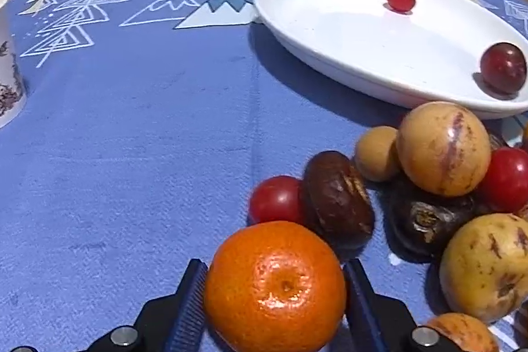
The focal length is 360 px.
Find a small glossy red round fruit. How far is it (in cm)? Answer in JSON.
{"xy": [273, 200], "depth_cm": 14.1}
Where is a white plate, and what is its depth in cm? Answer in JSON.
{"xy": [328, 14], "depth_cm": 30.1}
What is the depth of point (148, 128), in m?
0.20
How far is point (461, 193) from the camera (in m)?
0.14
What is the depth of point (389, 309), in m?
0.09
